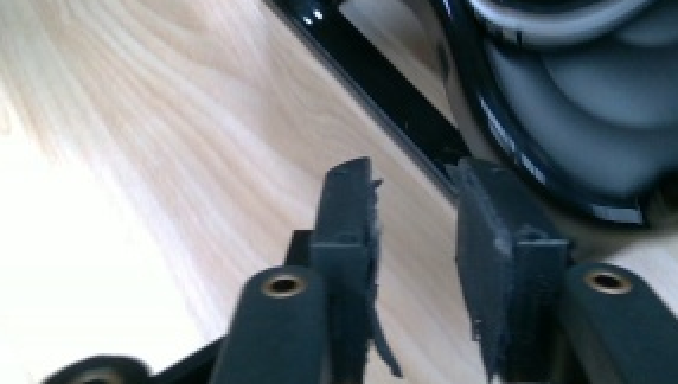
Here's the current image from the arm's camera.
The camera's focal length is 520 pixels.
depth order the point at 193,176 vs the point at 591,245 - farther: the point at 193,176
camera-to-point at 193,212 distance: 0.286 m
distance camera to the point at 468,122: 0.193 m
the point at 32,295 z-depth: 0.273 m
